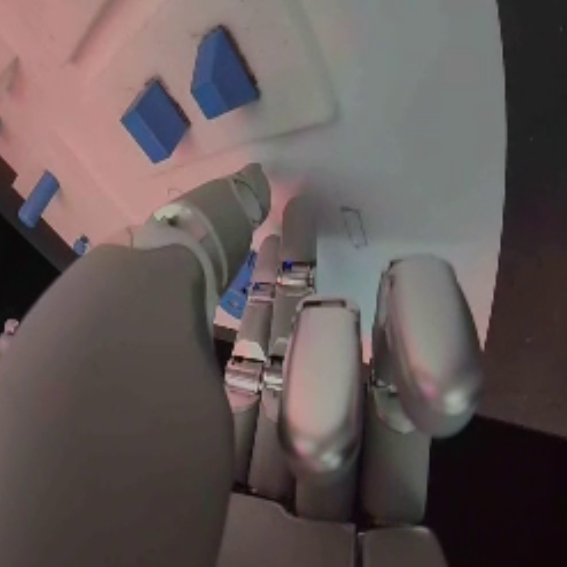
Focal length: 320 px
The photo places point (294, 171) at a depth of 4.9 in.
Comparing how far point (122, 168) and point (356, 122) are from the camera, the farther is point (122, 168).
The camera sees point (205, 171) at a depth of 5.6 in.
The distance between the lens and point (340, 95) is 3.6 in.
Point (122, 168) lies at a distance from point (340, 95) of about 5.2 in.
